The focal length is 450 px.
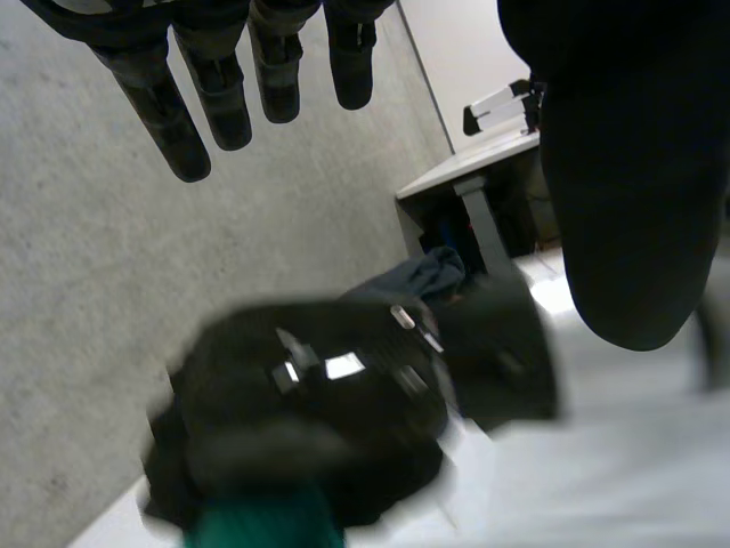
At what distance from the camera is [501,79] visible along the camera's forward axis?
2333 mm

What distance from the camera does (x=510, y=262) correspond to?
1698 mm

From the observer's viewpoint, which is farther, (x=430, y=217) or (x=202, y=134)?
(x=430, y=217)

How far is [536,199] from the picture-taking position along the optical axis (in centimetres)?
215.5

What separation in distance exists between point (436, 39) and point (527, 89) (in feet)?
2.919

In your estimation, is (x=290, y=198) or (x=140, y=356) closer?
(x=140, y=356)

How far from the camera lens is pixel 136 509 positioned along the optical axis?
1.909 feet

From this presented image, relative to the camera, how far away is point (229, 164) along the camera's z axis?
1005 millimetres

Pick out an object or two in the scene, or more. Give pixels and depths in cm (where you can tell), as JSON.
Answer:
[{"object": "desk", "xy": [473, 170], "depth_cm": 167.0}, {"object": "teal cloth", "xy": [262, 523]}]

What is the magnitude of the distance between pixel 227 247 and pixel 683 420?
0.816 meters

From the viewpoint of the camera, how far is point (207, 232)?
0.899m

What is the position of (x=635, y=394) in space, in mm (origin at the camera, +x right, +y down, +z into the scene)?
(241, 104, 397)

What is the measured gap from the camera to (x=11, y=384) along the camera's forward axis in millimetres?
558

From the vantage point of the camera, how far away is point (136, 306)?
28.65 inches

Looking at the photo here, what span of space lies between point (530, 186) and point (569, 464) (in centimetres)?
198.2

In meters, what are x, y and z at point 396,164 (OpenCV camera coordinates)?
(0.126, -0.470, 1.864)

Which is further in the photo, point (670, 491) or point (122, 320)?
point (122, 320)

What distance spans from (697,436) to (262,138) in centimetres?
106.1
